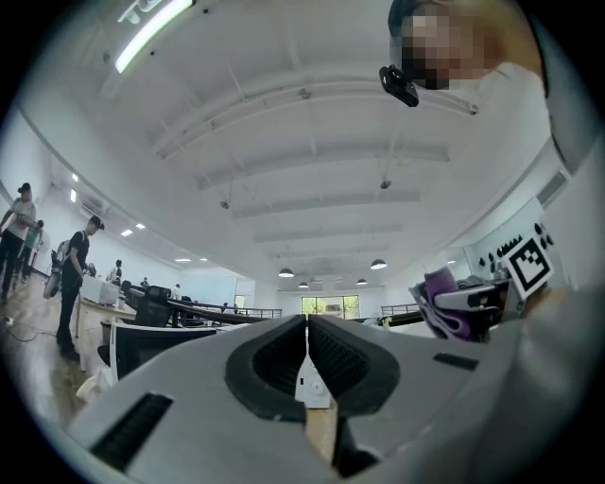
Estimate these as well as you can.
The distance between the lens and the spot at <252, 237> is 5.2 m.
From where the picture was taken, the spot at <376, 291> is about 6.4 m away.
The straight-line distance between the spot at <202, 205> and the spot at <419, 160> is 5.1 m.
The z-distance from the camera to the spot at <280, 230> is 4.9 m.
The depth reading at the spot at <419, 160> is 2.1 m.
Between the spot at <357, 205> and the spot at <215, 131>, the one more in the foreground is the spot at <215, 131>.
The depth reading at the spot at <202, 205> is 3.2 m.
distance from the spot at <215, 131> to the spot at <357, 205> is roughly 3.6 m
